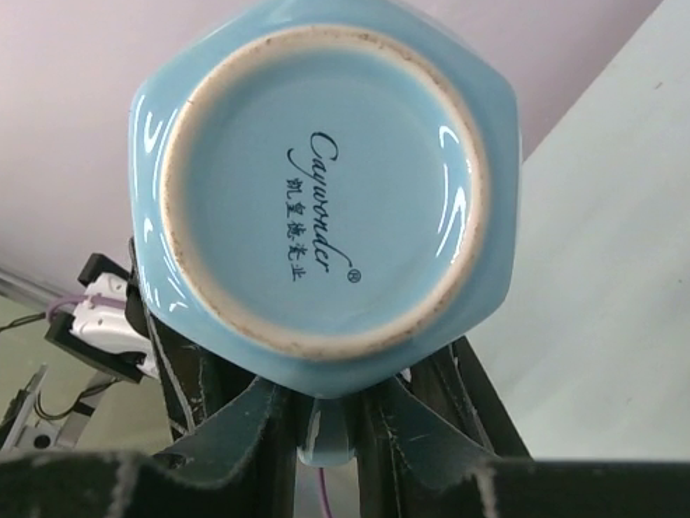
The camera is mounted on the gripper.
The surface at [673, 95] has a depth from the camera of 55.2 cm.
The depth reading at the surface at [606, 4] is 68.1 cm.
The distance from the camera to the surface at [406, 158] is 8.4 cm.
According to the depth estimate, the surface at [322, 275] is 8.4 cm from the camera.
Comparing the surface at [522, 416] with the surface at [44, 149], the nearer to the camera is the surface at [522, 416].
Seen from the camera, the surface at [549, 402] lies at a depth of 49.0 cm.
